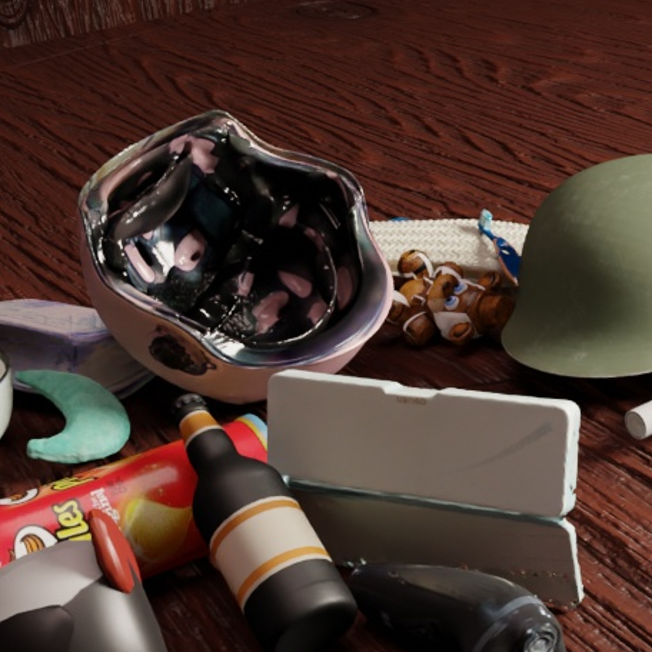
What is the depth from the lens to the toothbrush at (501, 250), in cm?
116.7
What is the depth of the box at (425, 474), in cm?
77.9
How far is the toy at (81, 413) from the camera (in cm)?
101.9
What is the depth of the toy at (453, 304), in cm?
112.9
